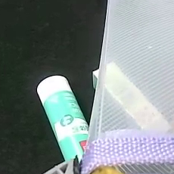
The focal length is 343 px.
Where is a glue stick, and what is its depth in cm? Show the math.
Pixel: (63, 116)
Endpoints: (50, 123), (81, 111)
Apparent size = sqrt((81 - 50)**2 + (123 - 111)**2) = 33 px
Physical size ~ 1.9 cm
Depth = focal length * physical size / apparent size = 343 * 1.9 / 33 = 19.7 cm
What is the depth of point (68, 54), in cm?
24.7
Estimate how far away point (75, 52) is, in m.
0.248
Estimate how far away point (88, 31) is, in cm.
26.0
